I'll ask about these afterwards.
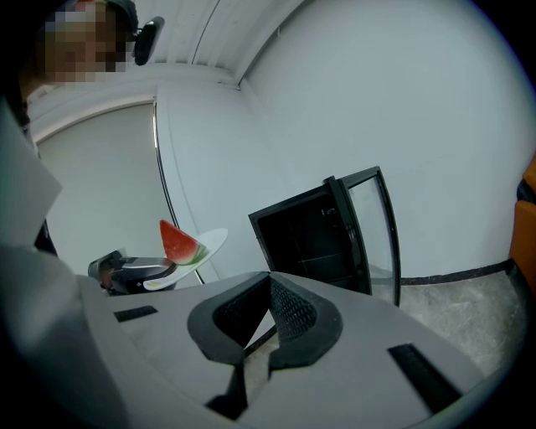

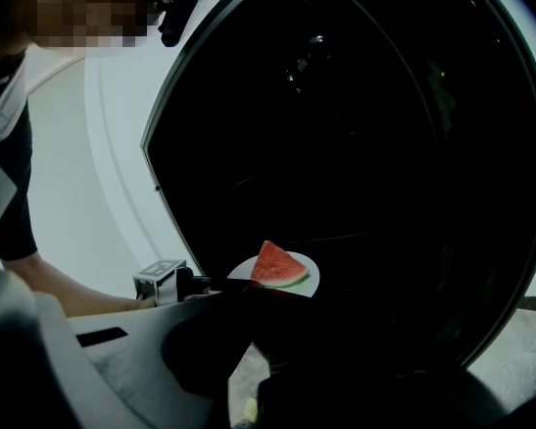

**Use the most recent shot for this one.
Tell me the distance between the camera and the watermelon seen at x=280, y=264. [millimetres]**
The depth is 204 millimeters.

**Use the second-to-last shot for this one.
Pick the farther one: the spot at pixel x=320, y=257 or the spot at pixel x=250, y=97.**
The spot at pixel x=250, y=97 is further.

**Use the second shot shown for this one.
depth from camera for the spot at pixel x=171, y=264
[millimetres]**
Its depth is about 196 millimeters.

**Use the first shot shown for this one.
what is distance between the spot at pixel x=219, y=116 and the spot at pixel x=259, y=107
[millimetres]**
It comes to 450 millimeters.

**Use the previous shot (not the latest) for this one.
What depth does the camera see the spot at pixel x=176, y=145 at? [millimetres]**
Maybe 726 millimeters.

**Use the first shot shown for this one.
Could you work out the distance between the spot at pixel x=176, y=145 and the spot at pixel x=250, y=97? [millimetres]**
About 1028 millimeters, straight-line.

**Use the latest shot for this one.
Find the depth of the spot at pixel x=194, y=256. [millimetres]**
That's 274 millimeters.

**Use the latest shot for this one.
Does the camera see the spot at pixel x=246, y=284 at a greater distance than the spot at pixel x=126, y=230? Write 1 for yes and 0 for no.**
0

